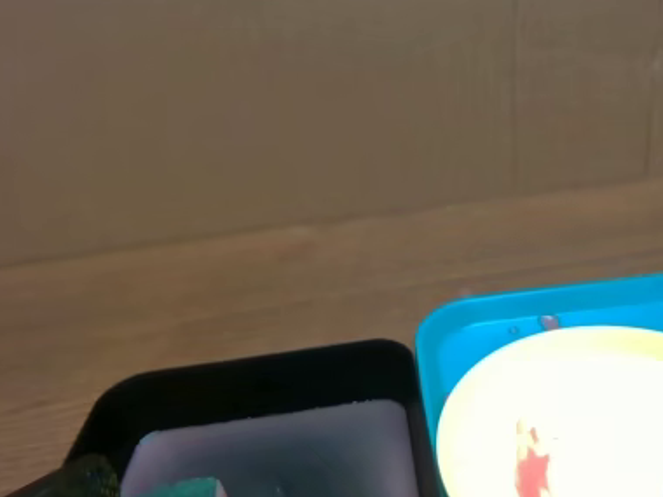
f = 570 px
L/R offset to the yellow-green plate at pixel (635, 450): Right: 13 cm
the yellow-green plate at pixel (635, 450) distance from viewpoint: 30 cm
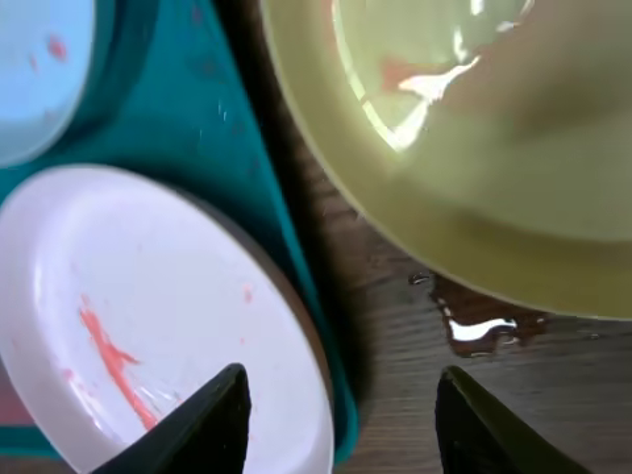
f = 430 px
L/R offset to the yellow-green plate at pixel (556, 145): Right: 6 cm
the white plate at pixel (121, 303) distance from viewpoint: 21 cm
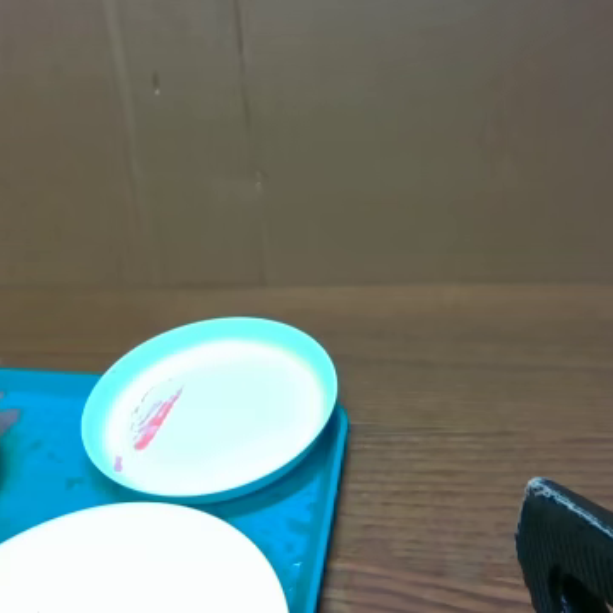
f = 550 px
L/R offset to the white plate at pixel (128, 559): Left: 7 cm
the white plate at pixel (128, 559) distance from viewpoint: 30 cm
